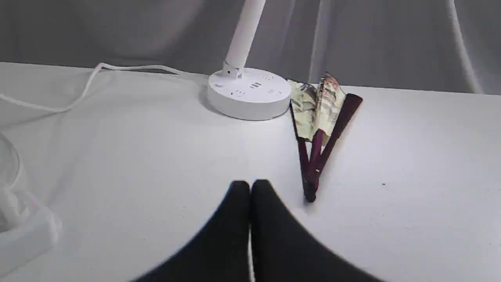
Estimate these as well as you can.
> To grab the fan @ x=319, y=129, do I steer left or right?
right
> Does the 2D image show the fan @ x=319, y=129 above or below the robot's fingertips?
above
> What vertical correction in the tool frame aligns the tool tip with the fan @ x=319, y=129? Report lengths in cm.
down: 12.4cm
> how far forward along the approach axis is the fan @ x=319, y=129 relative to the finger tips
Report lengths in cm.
38.7cm
